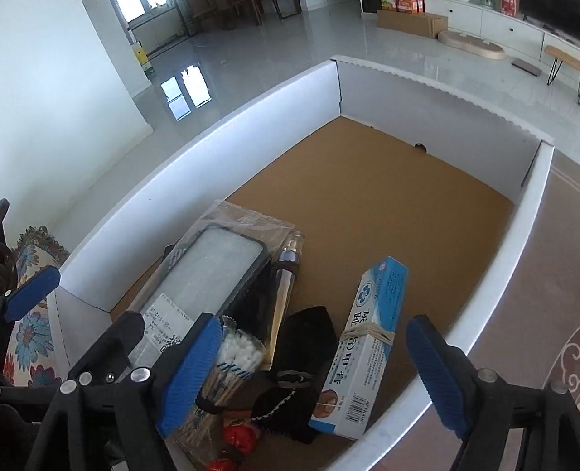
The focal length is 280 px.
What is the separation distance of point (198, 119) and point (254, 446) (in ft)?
6.315

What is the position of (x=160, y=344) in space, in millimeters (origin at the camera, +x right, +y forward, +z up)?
(-99, 184, -81)

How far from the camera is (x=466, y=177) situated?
27.7cm

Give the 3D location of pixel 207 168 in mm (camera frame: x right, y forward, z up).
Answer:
(-98, 313, 78)

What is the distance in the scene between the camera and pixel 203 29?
3.612 m

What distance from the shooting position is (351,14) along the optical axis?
2.575 metres

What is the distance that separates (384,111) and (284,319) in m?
0.292

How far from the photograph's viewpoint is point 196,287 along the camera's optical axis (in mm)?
213

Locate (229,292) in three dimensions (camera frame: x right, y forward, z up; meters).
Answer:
(-0.047, 0.208, -0.044)

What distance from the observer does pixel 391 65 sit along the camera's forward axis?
159.0 cm

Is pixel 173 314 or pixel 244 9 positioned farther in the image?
pixel 244 9

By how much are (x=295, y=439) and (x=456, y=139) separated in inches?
13.47

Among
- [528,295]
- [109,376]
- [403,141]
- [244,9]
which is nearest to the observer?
[109,376]

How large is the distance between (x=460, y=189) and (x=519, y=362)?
19.7cm

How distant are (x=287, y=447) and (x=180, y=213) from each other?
0.273m

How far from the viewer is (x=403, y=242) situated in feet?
0.841

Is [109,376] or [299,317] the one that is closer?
[109,376]

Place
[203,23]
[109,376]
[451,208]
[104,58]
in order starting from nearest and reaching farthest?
1. [109,376]
2. [451,208]
3. [104,58]
4. [203,23]

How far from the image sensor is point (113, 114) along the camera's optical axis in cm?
145.3

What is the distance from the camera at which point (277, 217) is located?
31.2cm

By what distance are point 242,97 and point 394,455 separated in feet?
6.548

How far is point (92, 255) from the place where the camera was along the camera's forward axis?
259 millimetres
